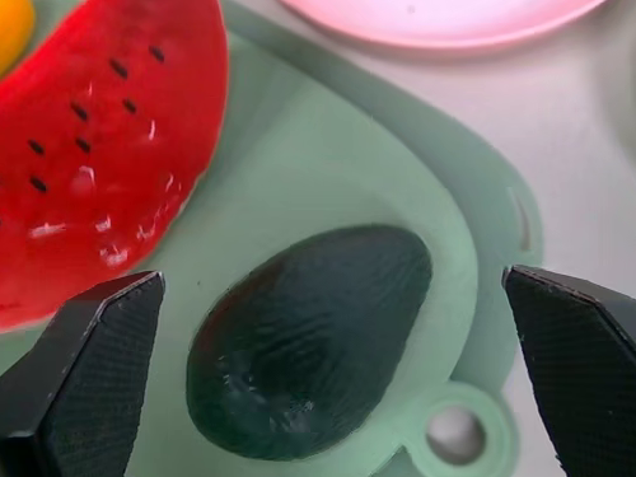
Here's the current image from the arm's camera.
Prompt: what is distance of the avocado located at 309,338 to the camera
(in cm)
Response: 13.8 cm

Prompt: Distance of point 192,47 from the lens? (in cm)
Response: 17.7 cm

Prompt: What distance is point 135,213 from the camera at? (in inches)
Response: 7.1 in

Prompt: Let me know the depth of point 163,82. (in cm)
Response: 17.2 cm

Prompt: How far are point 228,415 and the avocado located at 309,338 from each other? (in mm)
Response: 30 mm

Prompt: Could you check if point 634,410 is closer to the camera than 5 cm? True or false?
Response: false

